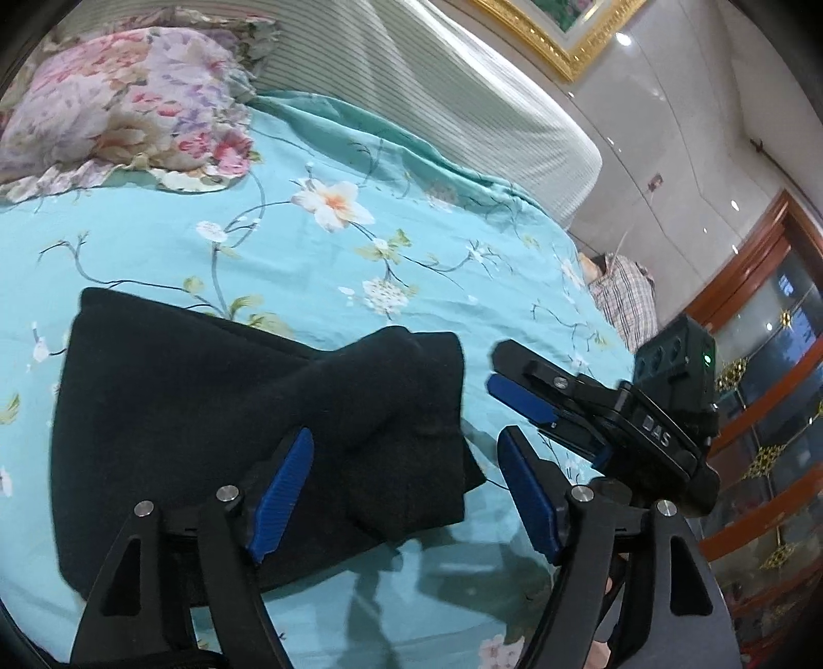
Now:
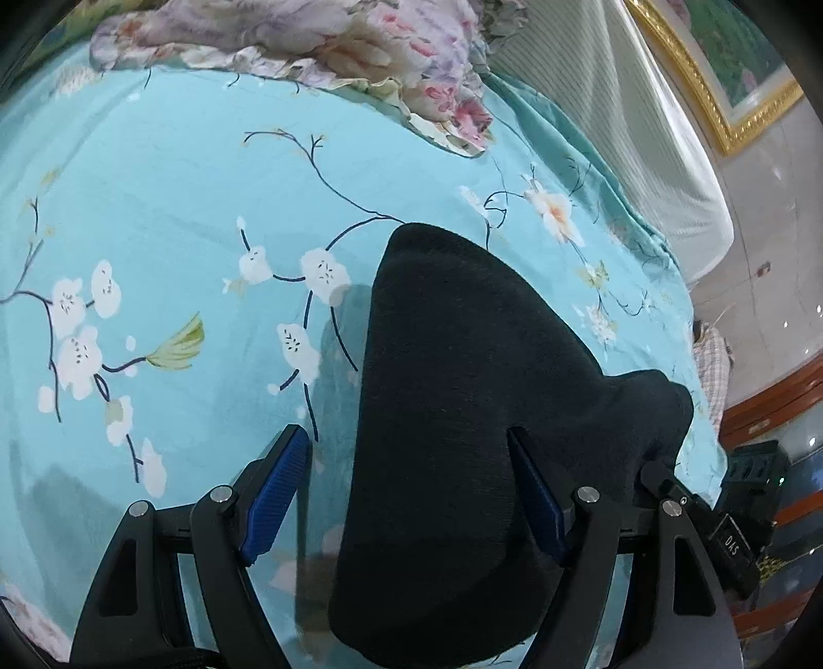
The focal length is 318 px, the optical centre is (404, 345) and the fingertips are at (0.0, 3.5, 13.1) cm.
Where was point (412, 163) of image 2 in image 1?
[151, 221]
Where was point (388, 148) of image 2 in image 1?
[134, 217]
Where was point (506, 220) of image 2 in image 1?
[252, 234]
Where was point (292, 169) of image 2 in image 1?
[64, 270]
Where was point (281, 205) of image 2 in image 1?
[55, 302]
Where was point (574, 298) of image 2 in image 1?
[343, 278]
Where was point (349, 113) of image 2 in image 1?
[111, 200]
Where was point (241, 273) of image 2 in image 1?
[34, 358]
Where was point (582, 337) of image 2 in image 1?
[339, 317]
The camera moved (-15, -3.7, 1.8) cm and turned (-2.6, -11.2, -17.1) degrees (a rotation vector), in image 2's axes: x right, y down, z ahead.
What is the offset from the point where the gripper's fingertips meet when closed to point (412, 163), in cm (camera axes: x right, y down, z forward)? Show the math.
Same point in image 1: (151, 221)
Lens distortion: too large to triangulate
Depth ≈ 22.2 cm
Right of the camera ≈ 0.6 cm
Down from the camera ≈ -14.4 cm
From the fingertips = (right, down, depth) - fingertips = (0.6, -14.4, 22.2) - (0.0, 3.5, 13.1) = (0.6, -17.9, 9.1) cm
Between the fingers? no
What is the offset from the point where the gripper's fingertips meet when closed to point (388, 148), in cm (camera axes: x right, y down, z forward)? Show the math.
Same point in image 1: (134, 217)
Lens distortion: too large to triangulate
Depth ≈ 21.4 cm
Right of the camera ≈ -1.3 cm
Down from the camera ≈ -15.4 cm
From the fingertips = (right, down, depth) - fingertips = (-1.3, -15.4, 21.4) - (0.0, 3.5, 13.1) = (-1.3, -18.9, 8.3) cm
Between the fingers? no
